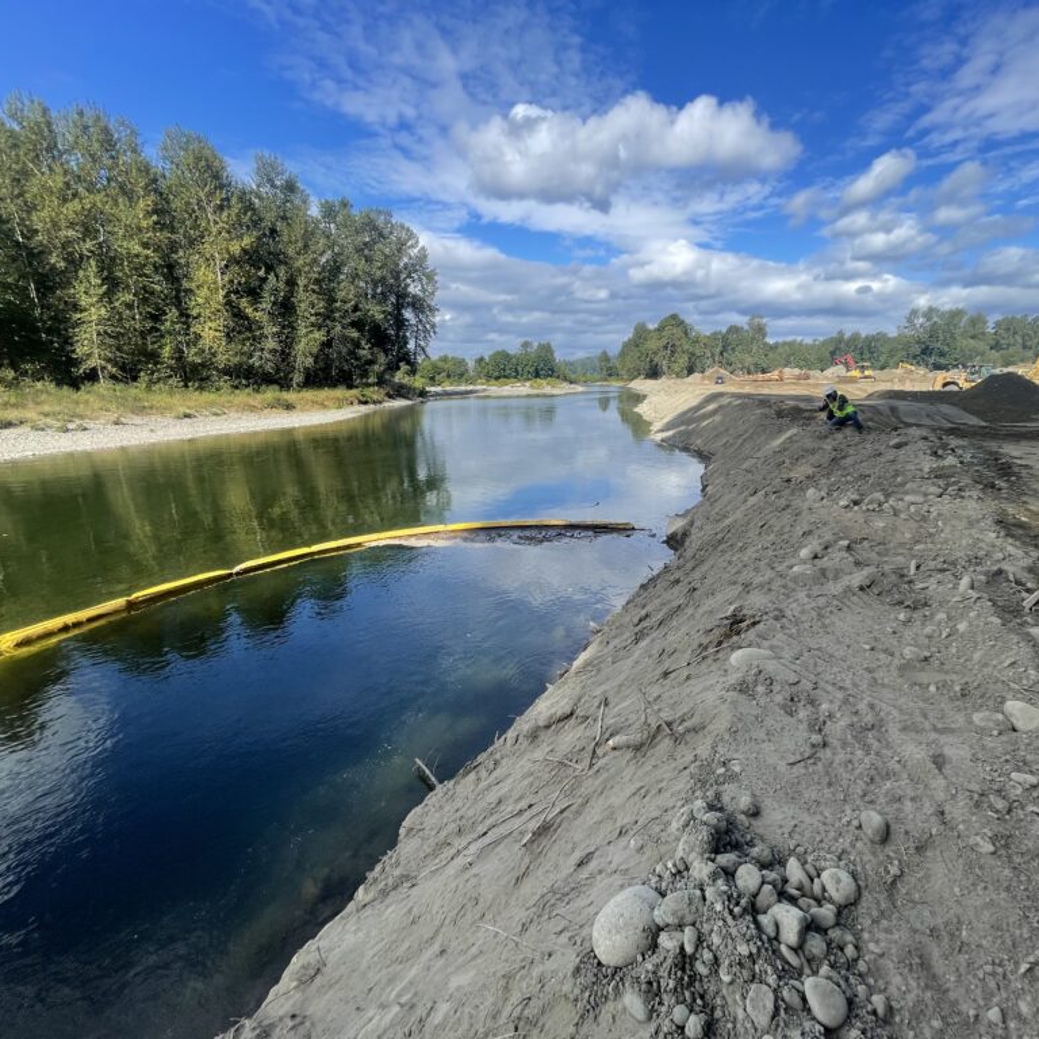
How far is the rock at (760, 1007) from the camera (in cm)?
222.3
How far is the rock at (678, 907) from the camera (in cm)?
255.3
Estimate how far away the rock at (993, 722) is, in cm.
405.1
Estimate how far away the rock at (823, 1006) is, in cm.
224.2
